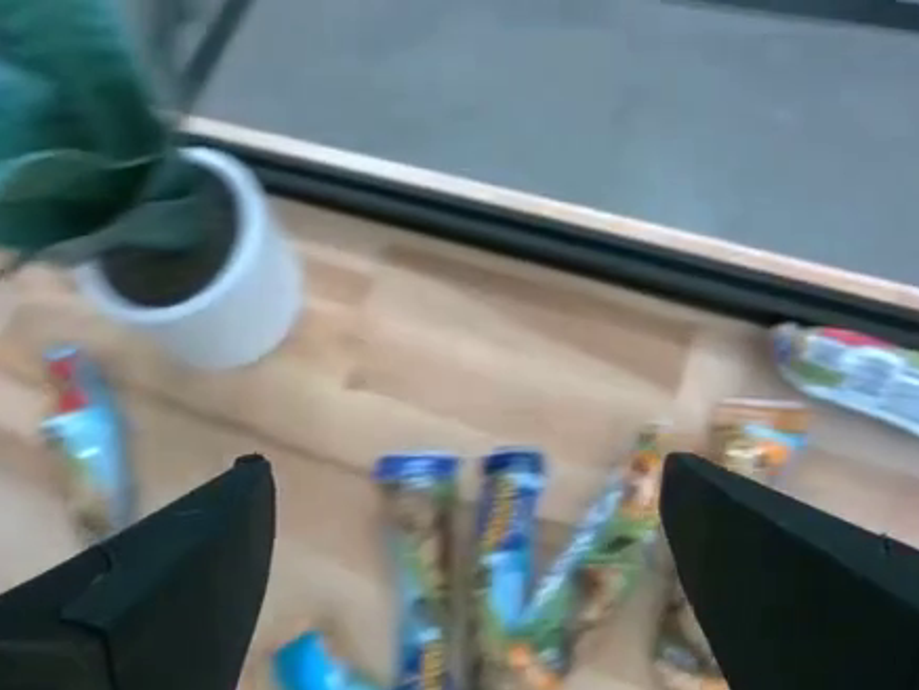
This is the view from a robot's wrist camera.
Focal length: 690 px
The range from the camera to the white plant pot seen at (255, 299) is 343 millimetres.
